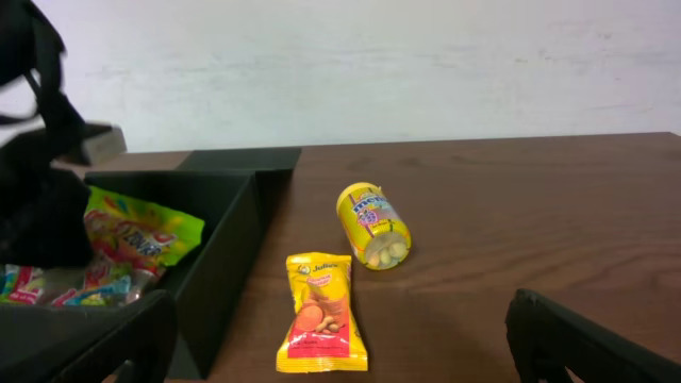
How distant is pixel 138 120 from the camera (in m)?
0.611

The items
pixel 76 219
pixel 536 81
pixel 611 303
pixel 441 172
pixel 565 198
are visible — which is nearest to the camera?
pixel 76 219

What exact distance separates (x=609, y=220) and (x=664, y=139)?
313 millimetres

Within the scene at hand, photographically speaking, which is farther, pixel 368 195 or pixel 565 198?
pixel 565 198

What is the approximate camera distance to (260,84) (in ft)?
1.871

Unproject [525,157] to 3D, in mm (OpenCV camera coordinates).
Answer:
(292, -50, 534)

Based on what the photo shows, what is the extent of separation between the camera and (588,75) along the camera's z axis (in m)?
0.541

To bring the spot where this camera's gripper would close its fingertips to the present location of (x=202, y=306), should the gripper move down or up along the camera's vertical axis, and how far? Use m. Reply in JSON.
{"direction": "down", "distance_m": 0.051}

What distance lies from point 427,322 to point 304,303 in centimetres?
10.4

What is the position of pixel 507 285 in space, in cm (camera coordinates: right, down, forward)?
(15.6, 8.8, 31.6)

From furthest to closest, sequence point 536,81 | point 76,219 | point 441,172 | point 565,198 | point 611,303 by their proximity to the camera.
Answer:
point 536,81 → point 441,172 → point 565,198 → point 611,303 → point 76,219

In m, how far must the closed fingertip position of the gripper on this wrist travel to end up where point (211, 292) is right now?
0.202

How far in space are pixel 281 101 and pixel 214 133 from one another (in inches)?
5.48

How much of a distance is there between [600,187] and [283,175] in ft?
1.427

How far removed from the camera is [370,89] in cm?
56.7

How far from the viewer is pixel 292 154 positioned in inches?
23.14

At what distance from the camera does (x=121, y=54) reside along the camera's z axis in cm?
55.5

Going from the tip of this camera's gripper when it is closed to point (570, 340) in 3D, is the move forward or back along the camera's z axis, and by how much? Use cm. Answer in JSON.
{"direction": "back", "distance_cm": 2.6}

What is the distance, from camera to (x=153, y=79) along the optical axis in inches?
22.54

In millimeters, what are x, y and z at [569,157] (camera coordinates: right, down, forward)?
(357, -49, 526)

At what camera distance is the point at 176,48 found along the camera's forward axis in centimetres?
54.6

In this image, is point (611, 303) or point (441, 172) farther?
point (441, 172)

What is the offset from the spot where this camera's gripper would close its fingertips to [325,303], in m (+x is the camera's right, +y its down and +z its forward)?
(-0.010, 0.055, 0.178)

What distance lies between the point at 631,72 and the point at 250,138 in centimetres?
63.1

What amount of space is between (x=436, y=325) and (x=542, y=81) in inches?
18.16

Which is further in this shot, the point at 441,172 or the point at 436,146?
the point at 436,146

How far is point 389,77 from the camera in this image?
0.556 meters
